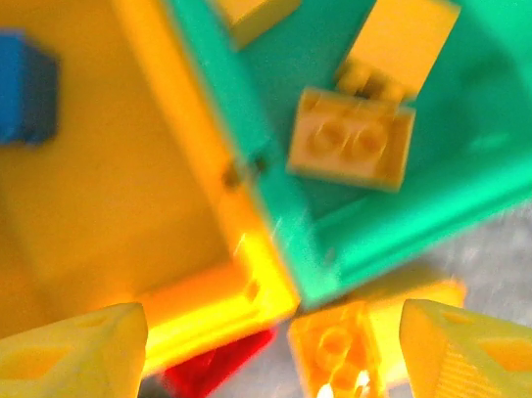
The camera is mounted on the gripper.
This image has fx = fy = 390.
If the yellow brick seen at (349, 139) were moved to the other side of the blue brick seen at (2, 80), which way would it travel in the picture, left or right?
left

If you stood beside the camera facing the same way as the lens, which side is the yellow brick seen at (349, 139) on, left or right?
right

